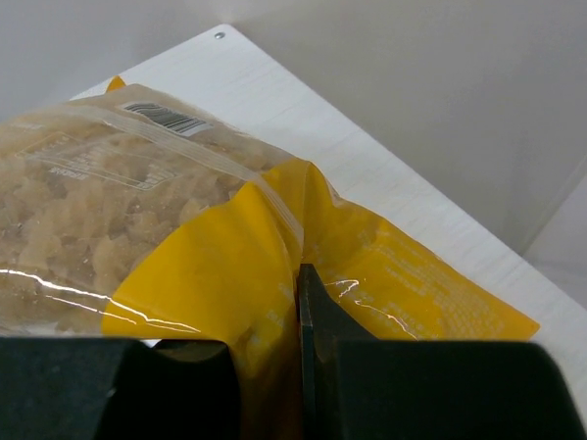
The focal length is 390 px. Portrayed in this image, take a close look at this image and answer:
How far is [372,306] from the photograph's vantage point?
0.164 meters

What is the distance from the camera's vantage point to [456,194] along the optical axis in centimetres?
53.9

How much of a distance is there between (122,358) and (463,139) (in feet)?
1.620

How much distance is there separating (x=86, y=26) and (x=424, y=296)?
0.572 metres

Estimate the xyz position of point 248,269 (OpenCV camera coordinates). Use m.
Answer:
(-0.012, 0.013, 0.103)

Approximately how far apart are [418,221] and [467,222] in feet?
0.112

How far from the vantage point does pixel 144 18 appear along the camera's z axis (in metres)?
0.480

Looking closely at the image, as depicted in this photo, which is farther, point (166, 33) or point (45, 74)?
point (45, 74)

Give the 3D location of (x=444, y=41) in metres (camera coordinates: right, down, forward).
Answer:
(0.148, -0.175, 0.373)

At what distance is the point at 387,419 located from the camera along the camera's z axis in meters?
0.030

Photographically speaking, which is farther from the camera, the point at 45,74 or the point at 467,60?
the point at 45,74

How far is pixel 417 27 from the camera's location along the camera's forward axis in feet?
1.222

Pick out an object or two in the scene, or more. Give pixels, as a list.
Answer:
- yellow bag (175, 185)

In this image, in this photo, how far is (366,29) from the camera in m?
0.392

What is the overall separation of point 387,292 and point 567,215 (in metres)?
0.451

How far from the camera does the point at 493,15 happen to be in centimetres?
33.9

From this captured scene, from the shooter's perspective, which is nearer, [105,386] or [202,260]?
[105,386]

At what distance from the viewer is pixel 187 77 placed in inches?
15.97
